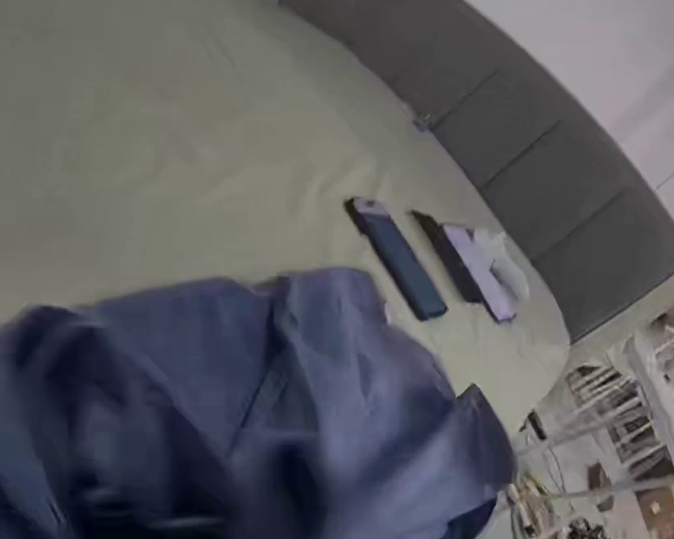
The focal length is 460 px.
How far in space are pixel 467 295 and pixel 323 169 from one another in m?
0.240

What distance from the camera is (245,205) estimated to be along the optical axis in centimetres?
33.8

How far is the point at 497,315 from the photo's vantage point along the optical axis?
61.4 cm

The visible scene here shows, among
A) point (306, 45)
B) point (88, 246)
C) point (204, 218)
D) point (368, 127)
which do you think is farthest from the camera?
point (306, 45)

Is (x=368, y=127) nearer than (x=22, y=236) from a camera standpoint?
No

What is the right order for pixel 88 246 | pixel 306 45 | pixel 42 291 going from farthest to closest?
pixel 306 45
pixel 88 246
pixel 42 291

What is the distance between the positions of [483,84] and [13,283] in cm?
90.1

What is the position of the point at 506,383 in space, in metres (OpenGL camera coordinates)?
(0.203, -0.124, -0.517)

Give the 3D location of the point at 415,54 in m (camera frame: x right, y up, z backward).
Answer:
(0.182, 0.458, -0.934)

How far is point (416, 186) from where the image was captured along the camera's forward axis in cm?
68.3

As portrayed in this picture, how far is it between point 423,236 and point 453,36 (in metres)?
0.558

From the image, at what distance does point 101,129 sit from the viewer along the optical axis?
10.94 inches

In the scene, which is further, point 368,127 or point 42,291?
point 368,127

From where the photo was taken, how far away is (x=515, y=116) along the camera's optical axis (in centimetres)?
83.1

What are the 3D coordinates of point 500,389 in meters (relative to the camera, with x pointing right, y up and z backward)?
(0.188, -0.126, -0.493)

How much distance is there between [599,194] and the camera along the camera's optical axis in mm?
755

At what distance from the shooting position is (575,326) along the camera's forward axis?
77.3cm

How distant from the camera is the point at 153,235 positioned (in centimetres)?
24.8

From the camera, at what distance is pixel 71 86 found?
0.951 ft

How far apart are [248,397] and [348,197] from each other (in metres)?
0.338

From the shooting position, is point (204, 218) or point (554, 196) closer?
point (204, 218)

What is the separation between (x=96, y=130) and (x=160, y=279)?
0.129m

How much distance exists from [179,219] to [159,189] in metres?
0.028
